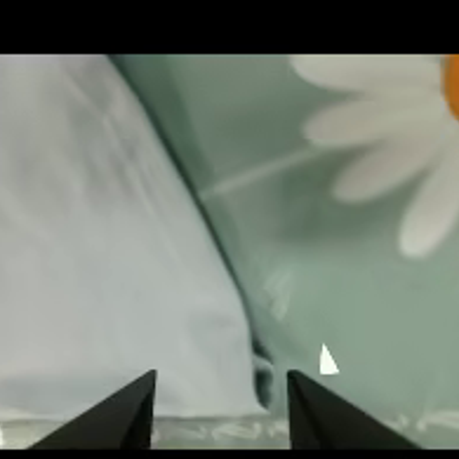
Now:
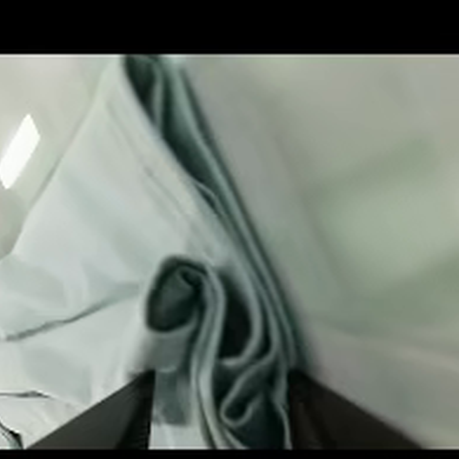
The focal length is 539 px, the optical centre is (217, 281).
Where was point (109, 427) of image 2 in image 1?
on the gripper
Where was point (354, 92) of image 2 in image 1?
out of view
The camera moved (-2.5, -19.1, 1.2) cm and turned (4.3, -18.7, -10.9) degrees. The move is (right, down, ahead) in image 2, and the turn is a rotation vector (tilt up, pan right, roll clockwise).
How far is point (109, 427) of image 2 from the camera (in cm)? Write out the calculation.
Match in image 1: it moves with the camera, so can't triangulate
Depth by eye ≈ 14.3 cm
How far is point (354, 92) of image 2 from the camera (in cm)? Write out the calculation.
Match in image 1: out of view, so can't triangulate
Depth by eye ≈ 12.5 cm
